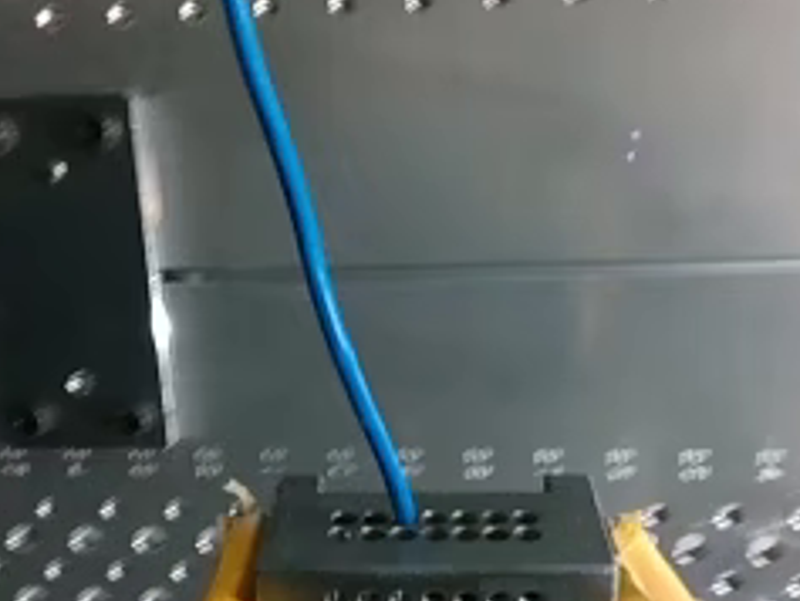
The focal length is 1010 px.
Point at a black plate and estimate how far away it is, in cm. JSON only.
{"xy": [65, 261], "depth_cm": 28.5}
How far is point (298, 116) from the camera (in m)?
0.272
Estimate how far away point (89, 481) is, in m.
0.305
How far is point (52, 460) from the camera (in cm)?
30.5
